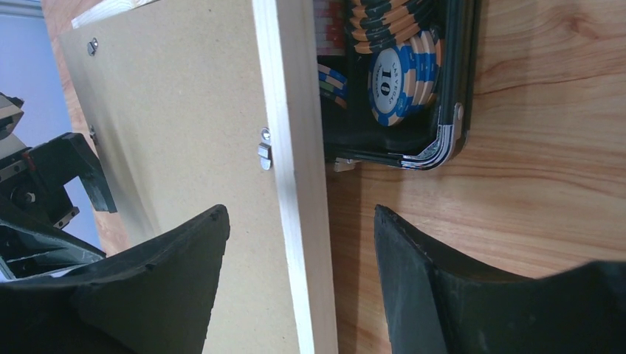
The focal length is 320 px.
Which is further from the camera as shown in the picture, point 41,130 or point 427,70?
point 41,130

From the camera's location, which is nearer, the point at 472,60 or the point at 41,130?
the point at 472,60

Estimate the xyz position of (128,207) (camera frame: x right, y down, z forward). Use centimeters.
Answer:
(-21.1, 3.8, 36.7)

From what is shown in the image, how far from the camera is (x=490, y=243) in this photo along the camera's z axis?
0.151m

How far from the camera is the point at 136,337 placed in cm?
7.4

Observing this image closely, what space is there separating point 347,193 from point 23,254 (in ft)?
1.040

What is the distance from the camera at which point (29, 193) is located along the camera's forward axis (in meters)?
0.323

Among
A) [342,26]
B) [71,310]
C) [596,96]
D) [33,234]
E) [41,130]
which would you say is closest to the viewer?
[71,310]

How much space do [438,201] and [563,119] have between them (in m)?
0.064

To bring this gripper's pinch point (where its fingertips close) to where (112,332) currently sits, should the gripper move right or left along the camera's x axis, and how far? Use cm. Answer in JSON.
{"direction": "left", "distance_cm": 3.5}

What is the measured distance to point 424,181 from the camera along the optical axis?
0.168 metres

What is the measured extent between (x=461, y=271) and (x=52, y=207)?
1.390 ft

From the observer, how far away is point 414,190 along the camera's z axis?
17.3cm

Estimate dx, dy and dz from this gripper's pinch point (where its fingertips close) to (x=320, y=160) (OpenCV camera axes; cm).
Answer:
(1.1, -2.5, 1.0)

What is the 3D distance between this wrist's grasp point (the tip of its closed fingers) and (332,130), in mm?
44

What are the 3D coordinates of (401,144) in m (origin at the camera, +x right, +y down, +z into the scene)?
(0.037, -0.012, 0.129)

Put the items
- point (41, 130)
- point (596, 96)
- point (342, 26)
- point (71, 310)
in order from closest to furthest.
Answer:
point (71, 310)
point (596, 96)
point (342, 26)
point (41, 130)

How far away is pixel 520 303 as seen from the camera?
0.046 m

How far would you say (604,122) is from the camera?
0.114 m

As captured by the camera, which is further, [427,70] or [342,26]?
[342,26]

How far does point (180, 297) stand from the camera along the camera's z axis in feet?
0.319

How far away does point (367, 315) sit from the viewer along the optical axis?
217 millimetres

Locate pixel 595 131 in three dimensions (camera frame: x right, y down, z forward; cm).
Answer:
(10.6, -1.6, 11.7)

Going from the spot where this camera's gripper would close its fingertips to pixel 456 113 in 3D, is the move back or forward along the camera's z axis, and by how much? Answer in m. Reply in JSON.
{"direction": "back", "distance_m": 0.031}

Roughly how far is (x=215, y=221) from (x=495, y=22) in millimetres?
143

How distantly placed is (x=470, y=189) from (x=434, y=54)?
0.069m
